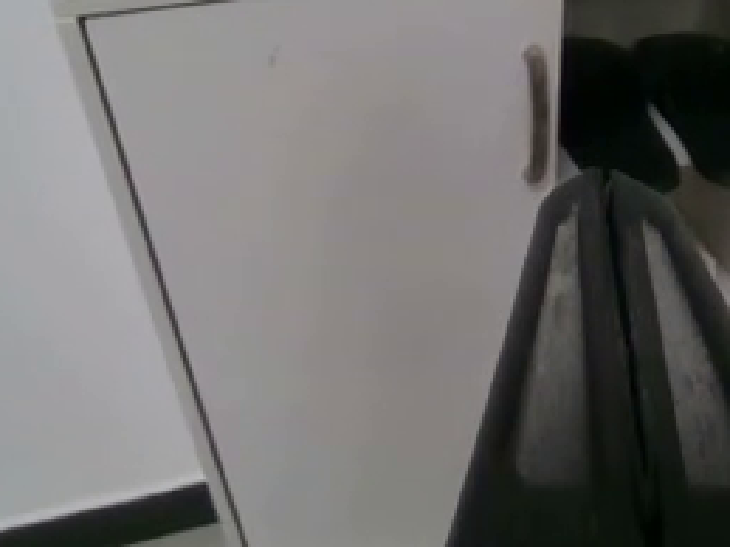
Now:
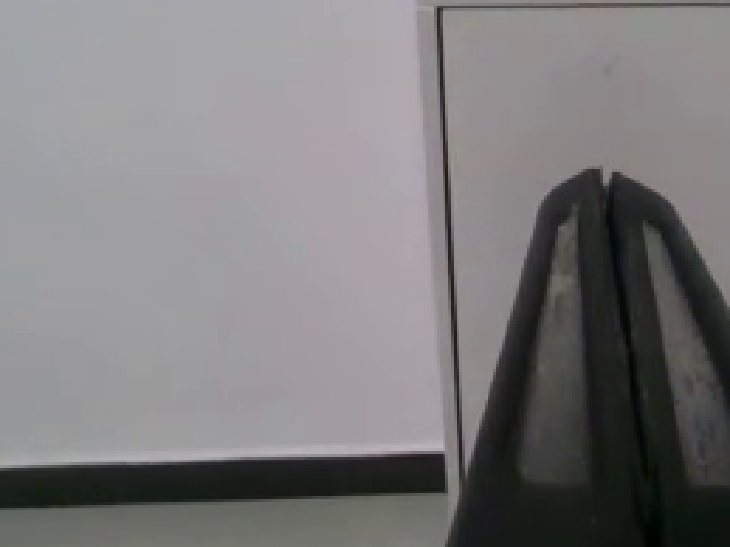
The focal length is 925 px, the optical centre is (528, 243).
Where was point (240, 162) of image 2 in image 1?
out of view
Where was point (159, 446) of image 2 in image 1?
out of view
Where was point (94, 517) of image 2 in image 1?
out of view
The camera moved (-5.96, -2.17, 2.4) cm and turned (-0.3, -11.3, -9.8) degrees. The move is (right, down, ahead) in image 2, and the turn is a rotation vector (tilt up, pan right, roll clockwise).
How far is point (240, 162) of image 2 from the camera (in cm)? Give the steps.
Match in image 1: out of view, so can't triangulate
Depth ≈ 82.1 cm
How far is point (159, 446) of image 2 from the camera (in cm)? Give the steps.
Match in image 1: out of view, so can't triangulate
Depth ≈ 105.5 cm
